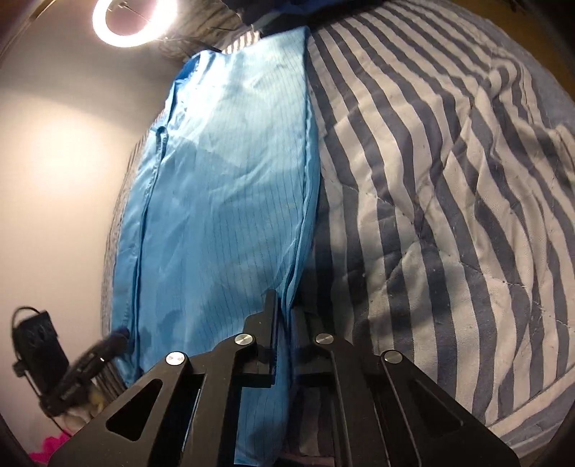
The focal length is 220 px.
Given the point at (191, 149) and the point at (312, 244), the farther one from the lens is the point at (191, 149).
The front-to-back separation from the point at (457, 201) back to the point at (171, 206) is 17.8 cm.
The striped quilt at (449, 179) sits 9.4 cm from the camera.
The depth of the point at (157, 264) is 25.7 cm.
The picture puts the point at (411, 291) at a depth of 9.5 cm.
